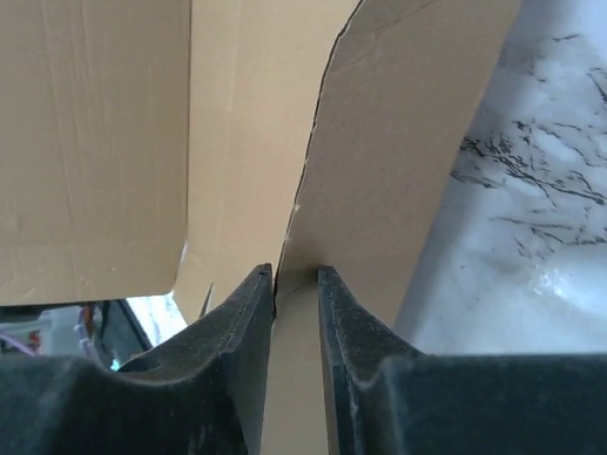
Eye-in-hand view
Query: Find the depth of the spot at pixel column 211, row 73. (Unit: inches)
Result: 12.3
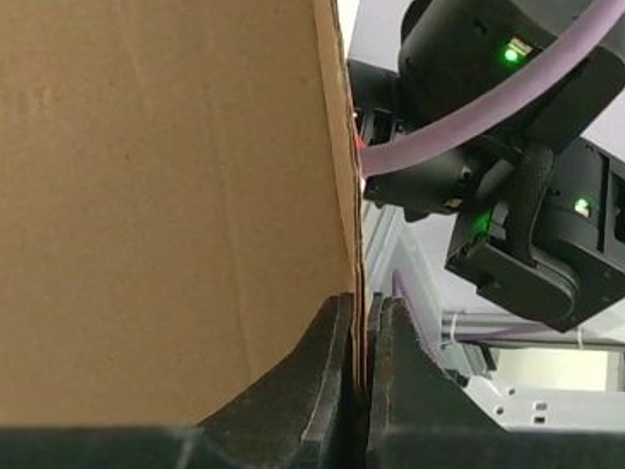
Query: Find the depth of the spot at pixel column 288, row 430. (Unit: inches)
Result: 3.0
